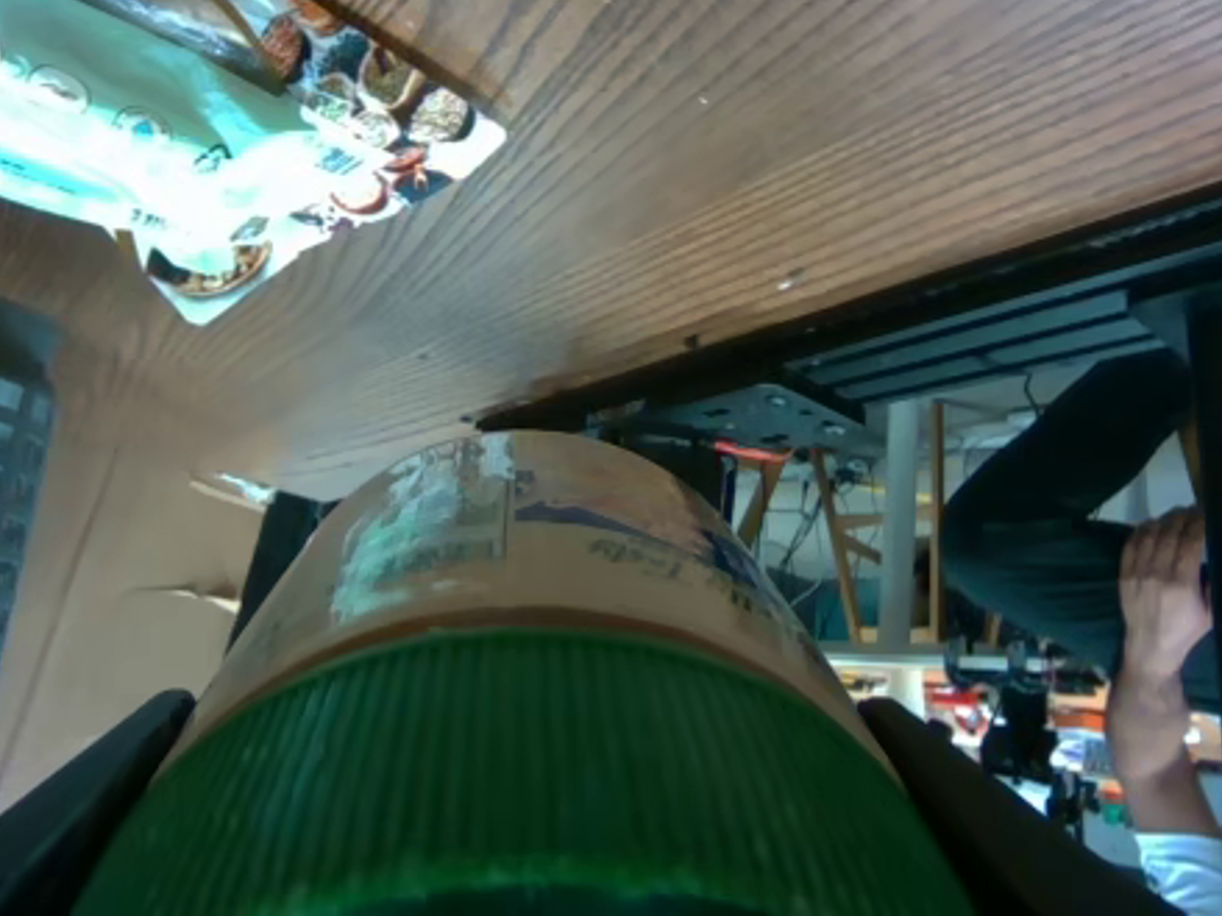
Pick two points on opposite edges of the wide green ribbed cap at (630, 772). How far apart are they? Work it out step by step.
True size: about 5.6 cm
Edges: (165, 772), (883, 772)
Size in the image = 883 - 165 = 718 px
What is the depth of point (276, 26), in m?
0.231
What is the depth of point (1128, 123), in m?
0.238
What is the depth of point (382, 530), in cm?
8.9
